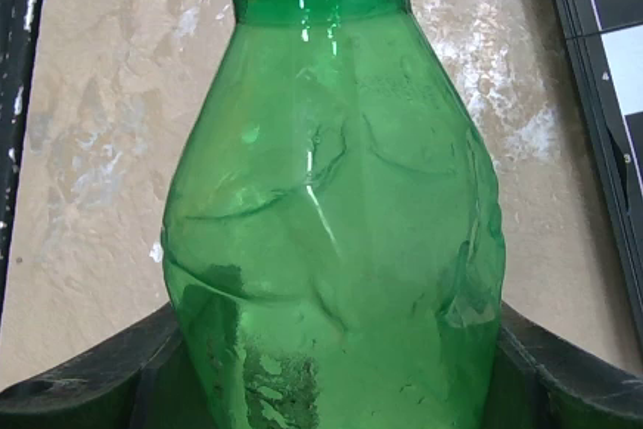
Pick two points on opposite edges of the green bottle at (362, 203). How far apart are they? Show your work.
Physical size ≈ 5.3 cm
Edge pixels: (167, 203), (497, 203)
Apparent size = 497 − 167 = 330 px
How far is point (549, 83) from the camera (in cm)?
26.1
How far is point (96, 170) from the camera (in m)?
0.271
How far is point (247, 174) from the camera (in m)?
0.080
